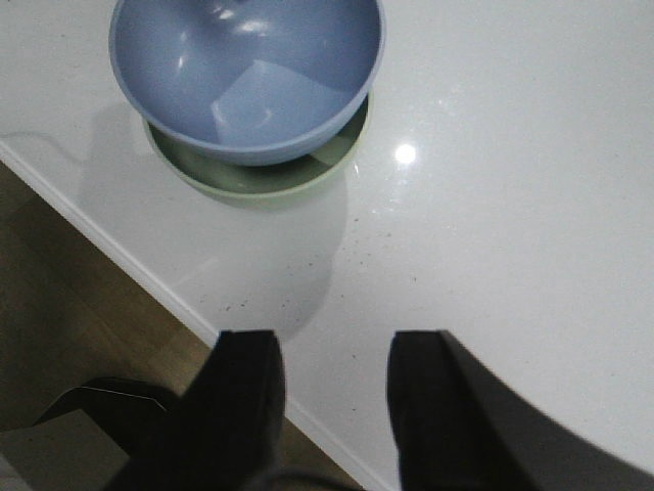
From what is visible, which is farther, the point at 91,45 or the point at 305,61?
the point at 91,45

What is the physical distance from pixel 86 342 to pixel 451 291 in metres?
0.886

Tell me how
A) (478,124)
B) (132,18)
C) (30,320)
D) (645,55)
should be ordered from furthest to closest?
1. (30,320)
2. (645,55)
3. (478,124)
4. (132,18)

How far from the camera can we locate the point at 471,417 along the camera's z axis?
0.273 ft

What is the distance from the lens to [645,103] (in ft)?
1.229

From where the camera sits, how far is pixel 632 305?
12.33 inches

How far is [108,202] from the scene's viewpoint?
1.098ft

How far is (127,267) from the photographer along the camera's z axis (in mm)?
318

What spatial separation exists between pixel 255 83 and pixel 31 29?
0.639 feet

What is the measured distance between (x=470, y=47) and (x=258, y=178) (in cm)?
20.2

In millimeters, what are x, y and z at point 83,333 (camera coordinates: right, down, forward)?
(-473, 197, 998)

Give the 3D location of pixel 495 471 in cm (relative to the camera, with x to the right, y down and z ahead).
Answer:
(2.5, 3.4, 7.3)

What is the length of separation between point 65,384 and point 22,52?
76.2 centimetres

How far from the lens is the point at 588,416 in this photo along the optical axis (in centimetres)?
28.7

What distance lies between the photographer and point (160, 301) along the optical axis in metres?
0.311

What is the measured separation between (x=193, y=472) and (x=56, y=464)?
0.715 m

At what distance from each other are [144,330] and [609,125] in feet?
2.919

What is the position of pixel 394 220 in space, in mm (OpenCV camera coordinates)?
(47, -9, 333)

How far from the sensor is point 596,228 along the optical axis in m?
0.333

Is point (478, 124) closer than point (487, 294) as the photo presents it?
No

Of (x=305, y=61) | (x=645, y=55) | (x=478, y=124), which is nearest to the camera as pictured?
(x=305, y=61)

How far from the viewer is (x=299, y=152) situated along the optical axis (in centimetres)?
27.0

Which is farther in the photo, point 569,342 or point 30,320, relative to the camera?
point 30,320
